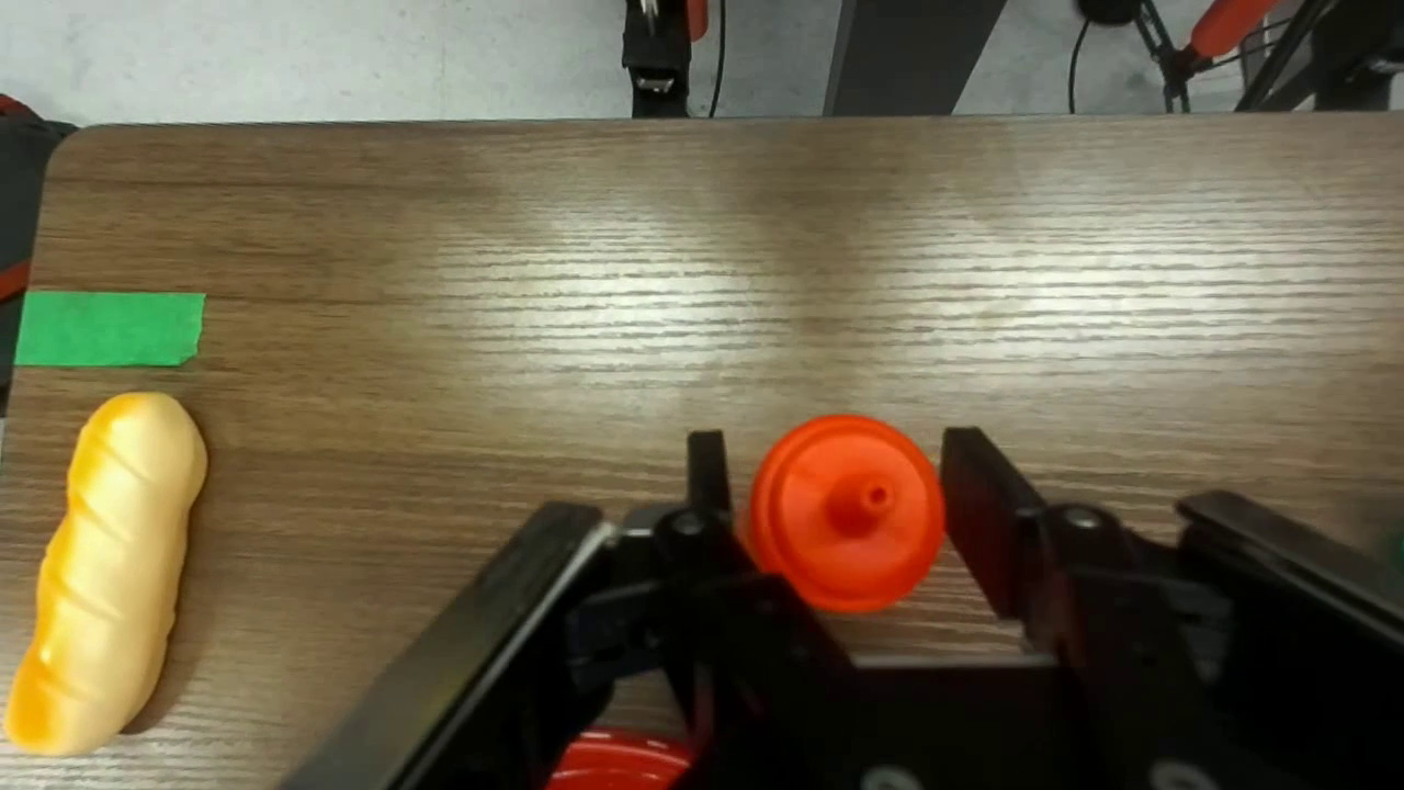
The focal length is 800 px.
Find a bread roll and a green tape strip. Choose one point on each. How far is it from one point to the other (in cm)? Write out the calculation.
Bread roll: pixel (115, 572), depth ~ 22.0 cm
Green tape strip: pixel (109, 328), depth ~ 25.2 cm
Gap in the image plane ~ 7.4 cm
Depth gap = 25.2 - 22.0 = 3.2 cm
Distance = sqrt(gap in the image plane**2 + depth gap**2) = sqrt(7.4**2 + 3.2**2) = 8.1 cm
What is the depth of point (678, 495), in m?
0.238
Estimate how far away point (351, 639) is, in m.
0.235
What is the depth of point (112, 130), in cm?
26.4
